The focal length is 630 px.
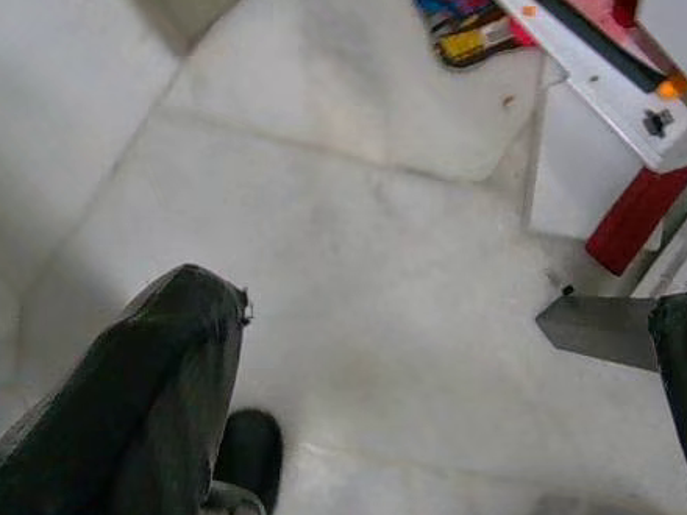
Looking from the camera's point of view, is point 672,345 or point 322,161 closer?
point 672,345

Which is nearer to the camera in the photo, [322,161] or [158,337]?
[158,337]

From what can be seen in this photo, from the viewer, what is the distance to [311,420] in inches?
25.80

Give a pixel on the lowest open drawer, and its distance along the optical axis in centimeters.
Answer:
(586, 31), 57.9 centimeters

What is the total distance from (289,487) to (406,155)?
35.5cm

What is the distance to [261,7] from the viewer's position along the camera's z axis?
647mm

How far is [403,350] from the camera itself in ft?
2.159

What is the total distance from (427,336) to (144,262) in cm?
29.2

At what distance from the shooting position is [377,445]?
2.150 feet

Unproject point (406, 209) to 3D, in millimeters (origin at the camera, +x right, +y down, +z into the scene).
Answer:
(64, -48, 644)

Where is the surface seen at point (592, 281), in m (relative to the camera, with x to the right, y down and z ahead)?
(0.261, 0.025, 0.654)

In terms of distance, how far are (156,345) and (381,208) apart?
1.891 feet

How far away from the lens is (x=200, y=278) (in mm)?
96

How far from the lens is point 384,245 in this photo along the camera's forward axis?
64.3 cm

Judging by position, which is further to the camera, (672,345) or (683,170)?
(683,170)

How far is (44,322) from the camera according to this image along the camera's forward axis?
65.3 cm

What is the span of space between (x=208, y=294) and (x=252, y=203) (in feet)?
1.849

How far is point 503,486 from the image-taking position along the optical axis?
0.656 m
